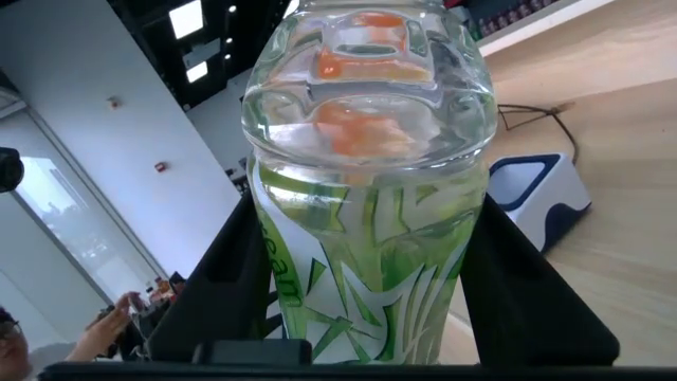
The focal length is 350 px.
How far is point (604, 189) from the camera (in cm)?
37.8
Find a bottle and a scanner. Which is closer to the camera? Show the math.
Bottle: at (369, 212), depth ≈ 7.8 cm
Scanner: at (540, 185), depth ≈ 33.7 cm
Compare the depths: 7.8 < 33.7
Answer: bottle
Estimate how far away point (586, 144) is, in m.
0.486
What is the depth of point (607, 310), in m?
0.260
